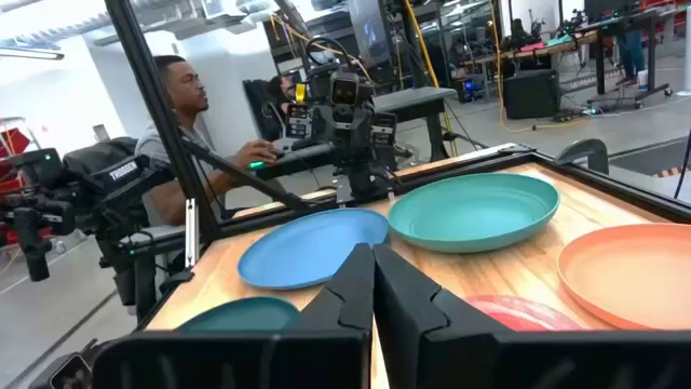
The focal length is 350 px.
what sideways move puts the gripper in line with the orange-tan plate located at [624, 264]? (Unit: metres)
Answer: 0.293 right
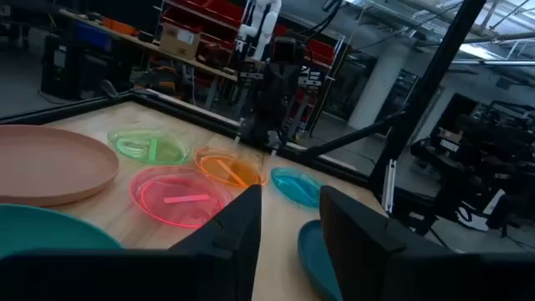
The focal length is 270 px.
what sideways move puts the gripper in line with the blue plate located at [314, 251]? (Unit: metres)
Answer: 0.058 right
